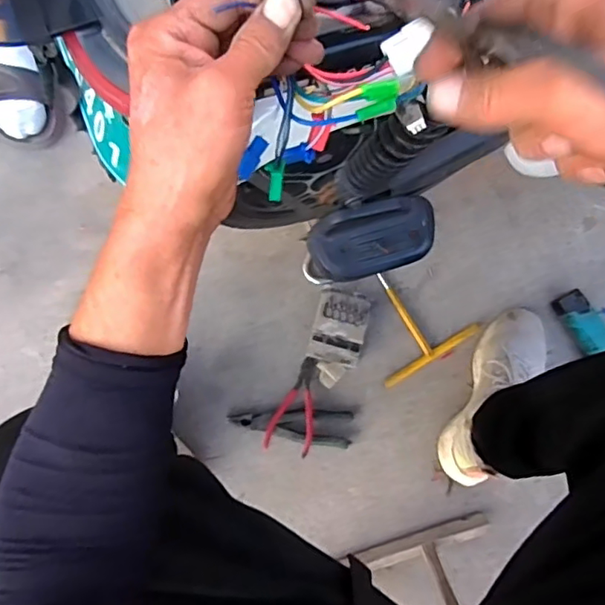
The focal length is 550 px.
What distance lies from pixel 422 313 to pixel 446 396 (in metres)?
0.136

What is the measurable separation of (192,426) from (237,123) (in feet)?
2.246

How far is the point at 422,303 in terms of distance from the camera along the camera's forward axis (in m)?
0.894

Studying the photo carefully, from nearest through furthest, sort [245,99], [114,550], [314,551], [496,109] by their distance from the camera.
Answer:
[496,109], [245,99], [114,550], [314,551]

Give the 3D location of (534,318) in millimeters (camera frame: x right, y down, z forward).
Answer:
(365, 24, 867)

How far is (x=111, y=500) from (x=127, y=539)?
0.076 ft

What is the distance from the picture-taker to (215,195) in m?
0.269

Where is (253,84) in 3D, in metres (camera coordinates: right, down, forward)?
(-0.023, -0.100, 0.249)

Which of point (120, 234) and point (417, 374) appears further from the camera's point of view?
point (417, 374)

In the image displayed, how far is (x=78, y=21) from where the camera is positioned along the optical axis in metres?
0.312

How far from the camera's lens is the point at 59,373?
28.2cm

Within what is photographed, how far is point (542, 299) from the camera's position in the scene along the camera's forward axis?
0.881m

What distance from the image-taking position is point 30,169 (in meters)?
0.926

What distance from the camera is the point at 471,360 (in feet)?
2.863

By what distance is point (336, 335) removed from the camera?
2.777 ft

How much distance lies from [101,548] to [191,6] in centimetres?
27.0

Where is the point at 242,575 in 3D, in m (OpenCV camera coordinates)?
(-0.046, 0.210, 0.436)

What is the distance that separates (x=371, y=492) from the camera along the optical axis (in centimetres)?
84.0

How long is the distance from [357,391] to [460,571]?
0.984 feet

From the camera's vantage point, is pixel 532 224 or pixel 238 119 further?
pixel 532 224

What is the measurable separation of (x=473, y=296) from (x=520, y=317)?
7.8 cm

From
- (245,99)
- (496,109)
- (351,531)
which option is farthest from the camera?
(351,531)

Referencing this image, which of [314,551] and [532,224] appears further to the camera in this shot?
[532,224]
